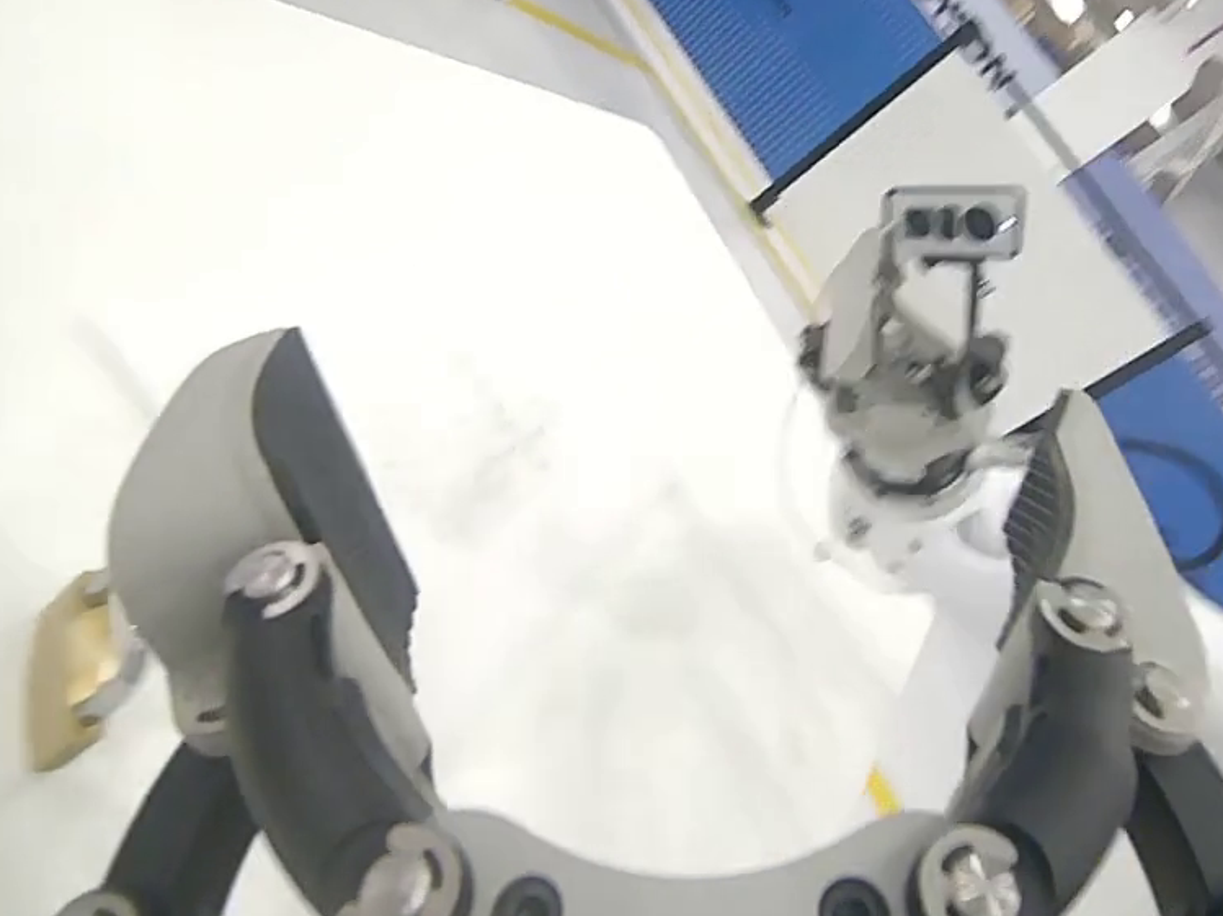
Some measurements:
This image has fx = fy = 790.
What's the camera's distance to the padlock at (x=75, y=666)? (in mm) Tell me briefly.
192mm or so.
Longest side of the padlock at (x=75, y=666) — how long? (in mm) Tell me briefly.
Roughly 46mm.
